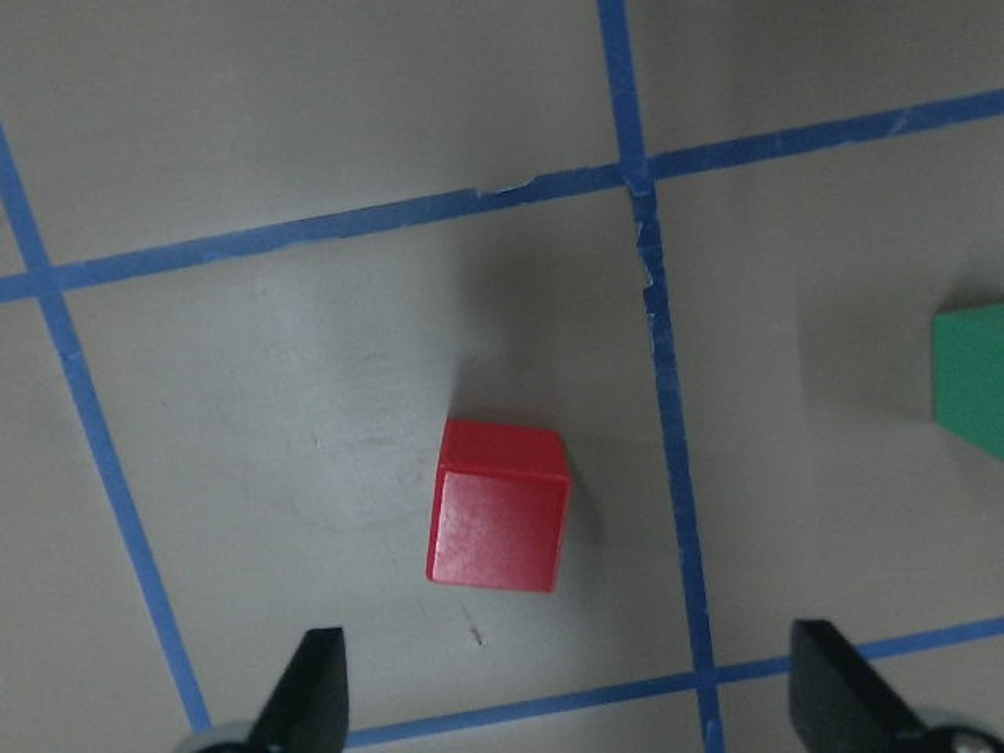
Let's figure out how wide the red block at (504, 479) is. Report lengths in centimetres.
It measures about 4.7 cm.
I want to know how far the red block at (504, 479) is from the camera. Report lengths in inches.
I'd estimate 10.3 in.
